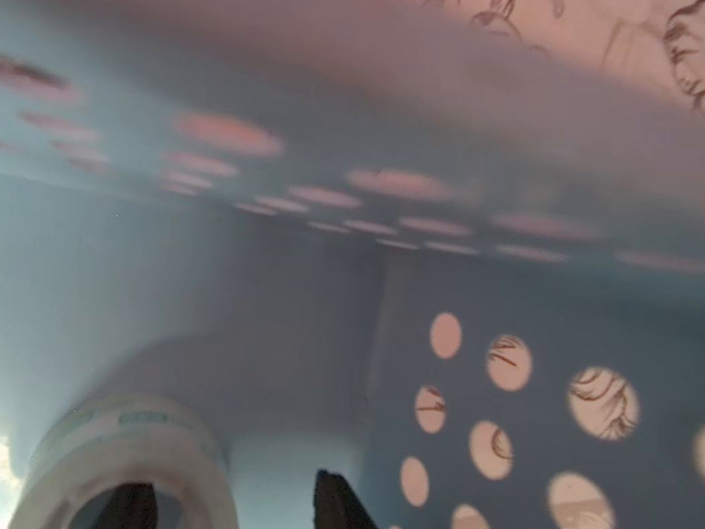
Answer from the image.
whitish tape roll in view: yes
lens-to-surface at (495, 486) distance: 8.7 cm
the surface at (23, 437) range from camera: 8.4 cm
